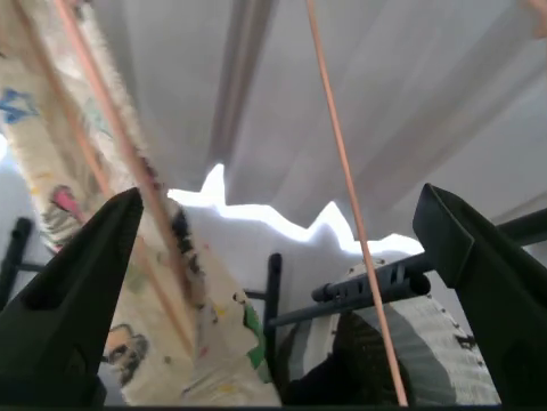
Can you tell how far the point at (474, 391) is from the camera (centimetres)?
About 72.6 cm.
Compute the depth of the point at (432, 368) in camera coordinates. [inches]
About 32.4 in.
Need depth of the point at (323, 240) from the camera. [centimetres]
About 113.6 cm.
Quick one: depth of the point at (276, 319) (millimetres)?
About 911 mm.
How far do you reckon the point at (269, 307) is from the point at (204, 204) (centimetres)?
About 35.0 cm.
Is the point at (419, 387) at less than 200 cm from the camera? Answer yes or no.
Yes.
